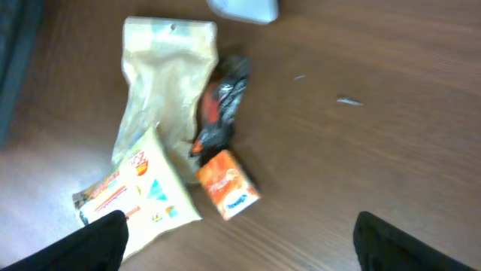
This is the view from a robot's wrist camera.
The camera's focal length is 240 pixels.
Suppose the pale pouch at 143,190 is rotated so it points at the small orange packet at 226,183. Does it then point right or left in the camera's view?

right

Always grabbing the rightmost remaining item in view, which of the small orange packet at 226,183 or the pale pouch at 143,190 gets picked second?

the pale pouch

